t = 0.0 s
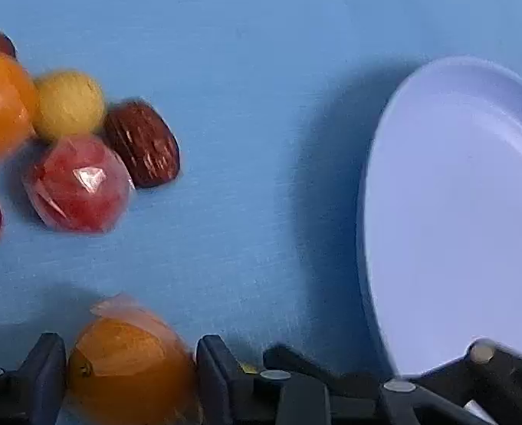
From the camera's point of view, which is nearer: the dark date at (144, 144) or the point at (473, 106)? The dark date at (144, 144)
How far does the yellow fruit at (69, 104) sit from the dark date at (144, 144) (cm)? 3.0 centimetres
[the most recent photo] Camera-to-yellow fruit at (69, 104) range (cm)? 18.1 centimetres
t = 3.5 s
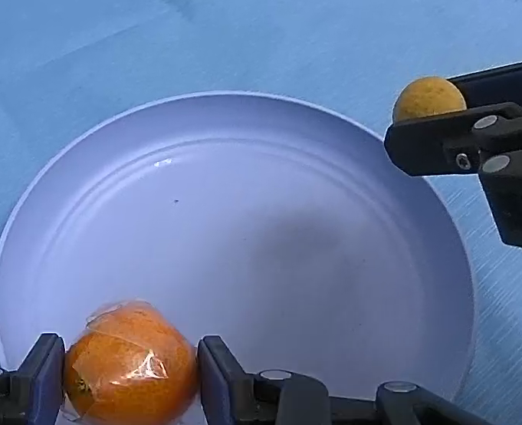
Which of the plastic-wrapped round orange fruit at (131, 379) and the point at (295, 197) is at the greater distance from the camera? The point at (295, 197)
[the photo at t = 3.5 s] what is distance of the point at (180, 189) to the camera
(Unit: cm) 27.6 centimetres
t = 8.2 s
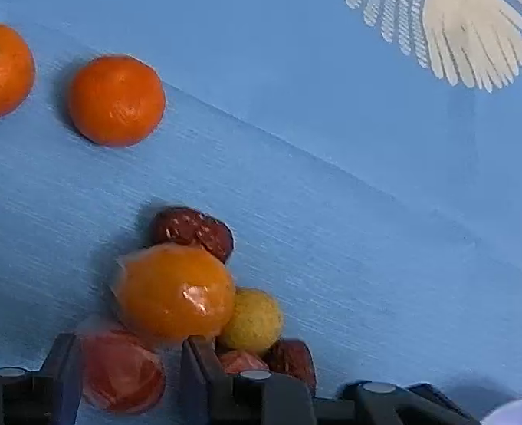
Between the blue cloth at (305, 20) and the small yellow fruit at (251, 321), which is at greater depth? The blue cloth
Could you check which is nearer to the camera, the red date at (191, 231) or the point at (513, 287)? The red date at (191, 231)
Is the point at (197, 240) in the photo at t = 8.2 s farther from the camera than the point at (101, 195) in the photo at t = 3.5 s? No
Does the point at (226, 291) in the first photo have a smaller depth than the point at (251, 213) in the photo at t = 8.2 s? Yes
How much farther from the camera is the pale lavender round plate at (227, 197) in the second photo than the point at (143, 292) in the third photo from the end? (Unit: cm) 8.1 centimetres
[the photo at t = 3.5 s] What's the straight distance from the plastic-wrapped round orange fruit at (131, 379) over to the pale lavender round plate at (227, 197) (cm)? 15.2 centimetres
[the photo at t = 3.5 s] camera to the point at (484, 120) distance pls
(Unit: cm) 14.7 centimetres
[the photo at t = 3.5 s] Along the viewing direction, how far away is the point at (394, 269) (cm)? 26.0 centimetres
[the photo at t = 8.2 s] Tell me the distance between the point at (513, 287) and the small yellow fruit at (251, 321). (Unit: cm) 21.1 centimetres
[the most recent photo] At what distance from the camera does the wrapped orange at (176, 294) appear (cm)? 19.0 centimetres
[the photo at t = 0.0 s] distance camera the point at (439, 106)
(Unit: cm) 27.4 centimetres
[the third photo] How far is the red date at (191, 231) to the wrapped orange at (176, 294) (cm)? 3.3 centimetres
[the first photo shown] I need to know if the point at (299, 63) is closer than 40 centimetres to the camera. Yes
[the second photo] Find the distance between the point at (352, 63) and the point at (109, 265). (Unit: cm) 20.2 centimetres
